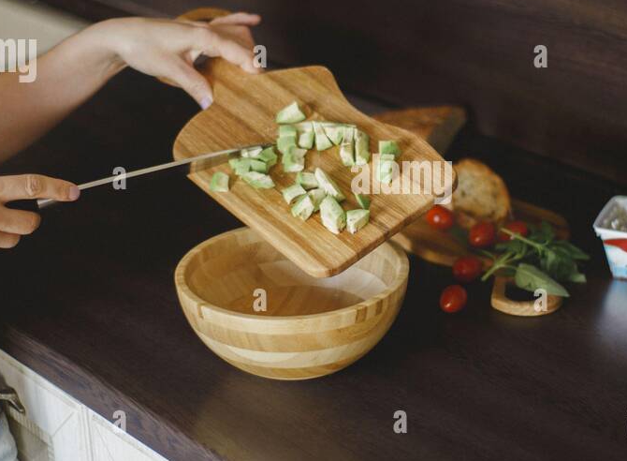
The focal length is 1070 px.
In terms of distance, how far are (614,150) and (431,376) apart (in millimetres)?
523

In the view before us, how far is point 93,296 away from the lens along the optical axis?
1337mm

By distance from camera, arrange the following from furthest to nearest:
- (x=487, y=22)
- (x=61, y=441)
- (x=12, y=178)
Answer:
1. (x=487, y=22)
2. (x=61, y=441)
3. (x=12, y=178)

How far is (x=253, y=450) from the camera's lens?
109cm

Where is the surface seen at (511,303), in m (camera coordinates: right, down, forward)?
(0.24, 0.09, 1.27)

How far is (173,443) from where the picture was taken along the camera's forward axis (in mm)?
1128

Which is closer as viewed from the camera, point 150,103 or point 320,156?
point 320,156

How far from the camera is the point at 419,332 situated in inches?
49.5

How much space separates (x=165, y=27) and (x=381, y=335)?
509 millimetres

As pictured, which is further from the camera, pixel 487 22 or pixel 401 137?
pixel 487 22

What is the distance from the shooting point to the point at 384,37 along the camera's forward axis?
1713 millimetres

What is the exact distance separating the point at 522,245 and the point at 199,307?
436mm

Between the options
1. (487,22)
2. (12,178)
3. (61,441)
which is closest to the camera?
(12,178)

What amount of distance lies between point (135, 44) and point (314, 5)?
0.48 m

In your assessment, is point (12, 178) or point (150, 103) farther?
point (150, 103)

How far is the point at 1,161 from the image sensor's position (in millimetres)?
1497

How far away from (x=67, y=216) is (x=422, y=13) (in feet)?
2.01

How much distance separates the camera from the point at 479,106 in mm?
1641

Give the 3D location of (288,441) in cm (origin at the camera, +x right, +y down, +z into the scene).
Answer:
(-2, 22, 110)

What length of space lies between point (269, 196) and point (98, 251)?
1.09 ft

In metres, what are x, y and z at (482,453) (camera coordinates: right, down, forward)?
(0.17, 0.23, 1.07)

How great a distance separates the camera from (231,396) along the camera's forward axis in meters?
1.16

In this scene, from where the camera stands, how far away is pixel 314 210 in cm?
117
